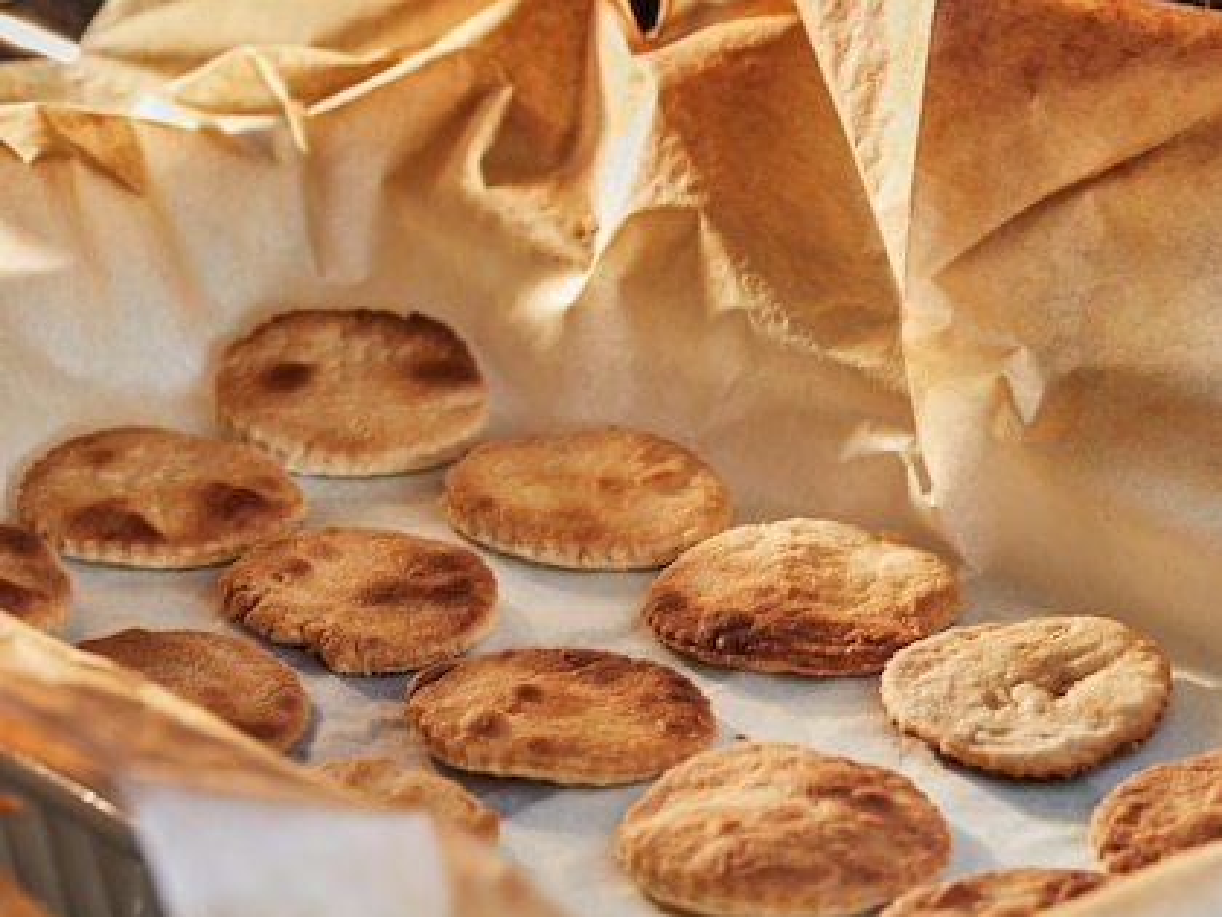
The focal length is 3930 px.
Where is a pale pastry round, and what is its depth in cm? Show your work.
Location: (781, 836)
Edges: (615, 836), (947, 836)
Apparent span = 947 - 615 = 332 px
Physical span ≈ 6.4 cm
Distance from the camera = focal length · physical span / apparent span = 3930 · 6.4 / 332 = 75.8 cm
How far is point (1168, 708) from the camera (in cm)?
82.4
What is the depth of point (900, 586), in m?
0.86
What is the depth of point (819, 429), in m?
0.92
